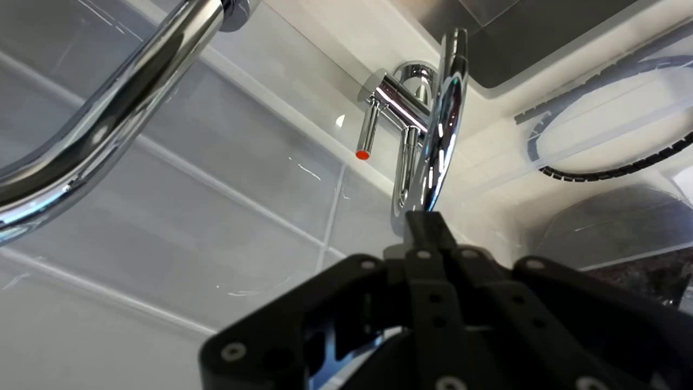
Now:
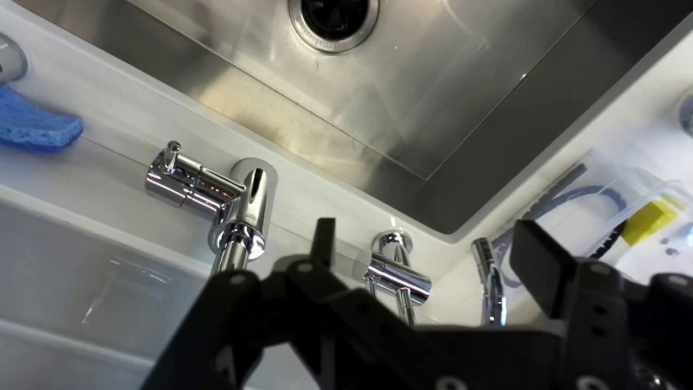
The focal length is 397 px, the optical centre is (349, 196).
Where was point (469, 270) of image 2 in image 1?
[497, 137]
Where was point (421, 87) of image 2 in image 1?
out of view
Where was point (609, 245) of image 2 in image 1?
[679, 148]
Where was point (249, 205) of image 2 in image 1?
out of view
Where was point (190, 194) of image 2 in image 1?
out of view
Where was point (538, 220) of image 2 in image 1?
[601, 89]
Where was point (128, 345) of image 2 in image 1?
[65, 79]
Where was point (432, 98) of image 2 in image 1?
out of view
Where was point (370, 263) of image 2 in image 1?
[380, 86]
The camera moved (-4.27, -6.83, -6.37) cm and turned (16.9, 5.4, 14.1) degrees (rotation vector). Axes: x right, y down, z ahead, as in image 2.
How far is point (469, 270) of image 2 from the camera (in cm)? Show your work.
In image 1: (497, 137)
Lens distortion: small
Corrected for the turn = (497, 137) rotated by (-16.9, -5.4, -14.1) degrees = (451, 225)
Parallax in y = 225 − 270 = -45 px
Pixels from centre = 225 − 196 = 29 px
Depth = (focal length × move down − pixels from centre × move ahead) / parallax = (397 × (-6.83) − 29 × (-6.37)) / (-45) = (-2711.51 − (-184.73)) / (-45) = -2526.78 / (-45) = 56.2 cm
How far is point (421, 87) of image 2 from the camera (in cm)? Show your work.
In image 1: out of view, so can't triangulate
Depth ≈ 58.6 cm
